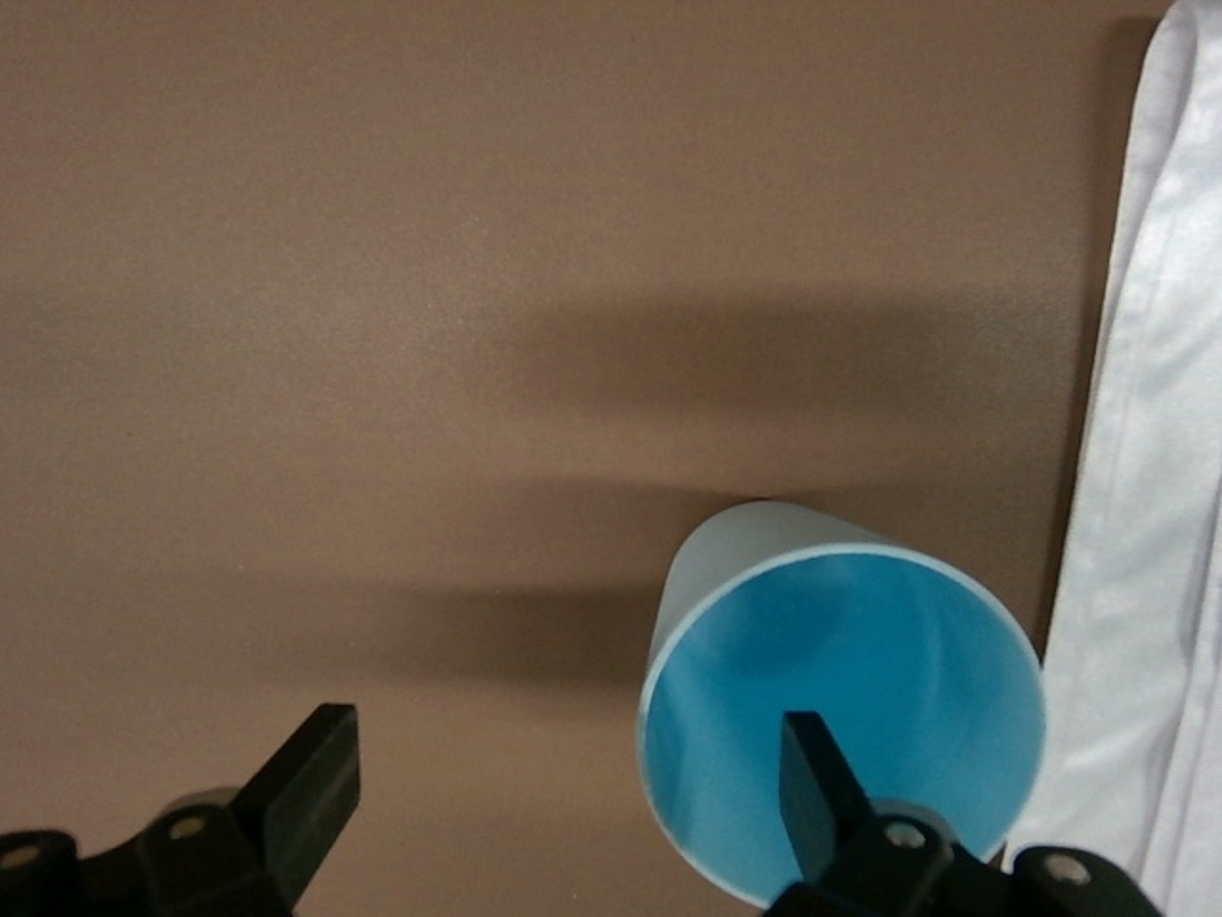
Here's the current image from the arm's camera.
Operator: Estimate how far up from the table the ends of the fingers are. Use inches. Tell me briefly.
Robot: The drop is 2.3 inches.
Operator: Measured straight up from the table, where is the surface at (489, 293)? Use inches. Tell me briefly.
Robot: It's 0.0 inches up.
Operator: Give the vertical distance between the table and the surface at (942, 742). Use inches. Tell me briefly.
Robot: It's 2.3 inches up.
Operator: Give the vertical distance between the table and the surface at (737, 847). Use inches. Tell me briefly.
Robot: It's 2.9 inches up.
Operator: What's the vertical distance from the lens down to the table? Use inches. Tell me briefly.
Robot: It's 8.3 inches up.
